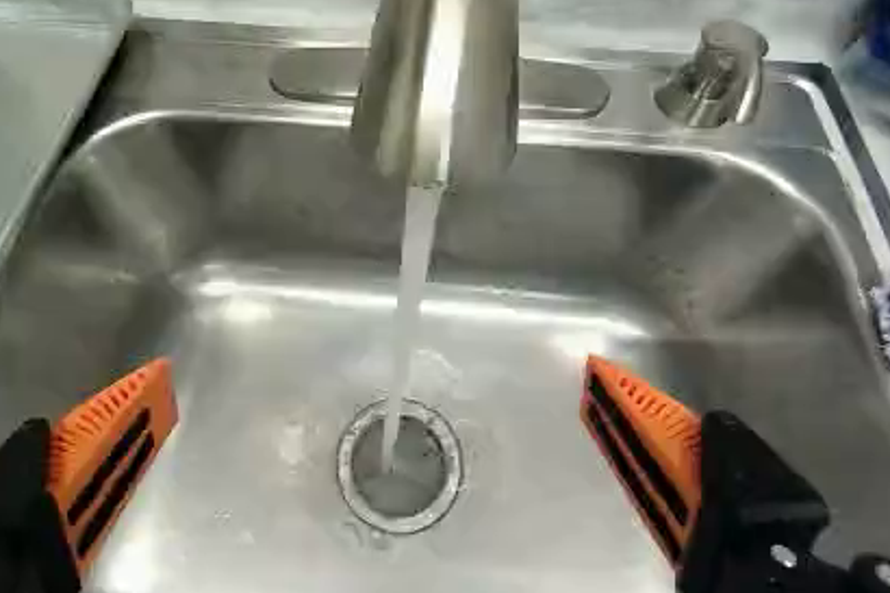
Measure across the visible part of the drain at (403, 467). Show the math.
Real size: about 11.1 cm
Edges: (337, 467), (461, 467)
Size in the image = 461 - 337 = 124 px
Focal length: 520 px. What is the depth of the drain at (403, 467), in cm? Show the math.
Depth = focal length * real size / size in the image = 520 * 11.1 / 124 = 46.5 cm
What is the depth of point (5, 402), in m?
0.334
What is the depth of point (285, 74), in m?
0.403
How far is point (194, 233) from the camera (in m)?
0.488
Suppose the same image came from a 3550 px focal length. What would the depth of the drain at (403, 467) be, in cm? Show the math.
Depth = focal length * real size / size in the image = 3550 * 11.1 / 124 = 317.8 cm
